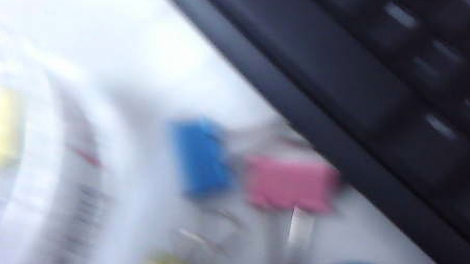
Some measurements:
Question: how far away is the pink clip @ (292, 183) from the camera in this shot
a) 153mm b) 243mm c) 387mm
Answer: a

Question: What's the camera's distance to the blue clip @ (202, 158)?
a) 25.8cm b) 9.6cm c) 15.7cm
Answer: c

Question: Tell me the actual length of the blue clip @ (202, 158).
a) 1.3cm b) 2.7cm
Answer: b

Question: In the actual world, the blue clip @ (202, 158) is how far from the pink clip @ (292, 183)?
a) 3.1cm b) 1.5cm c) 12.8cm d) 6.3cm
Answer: a

